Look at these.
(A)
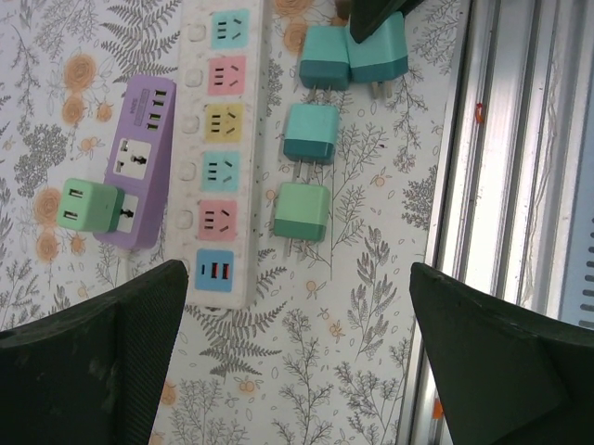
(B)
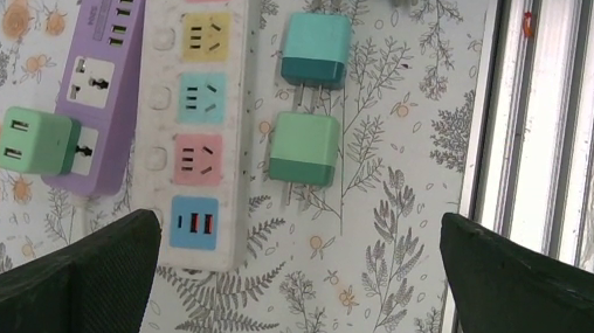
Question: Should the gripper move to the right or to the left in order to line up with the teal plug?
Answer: left

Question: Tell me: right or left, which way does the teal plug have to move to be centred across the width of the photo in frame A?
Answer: right

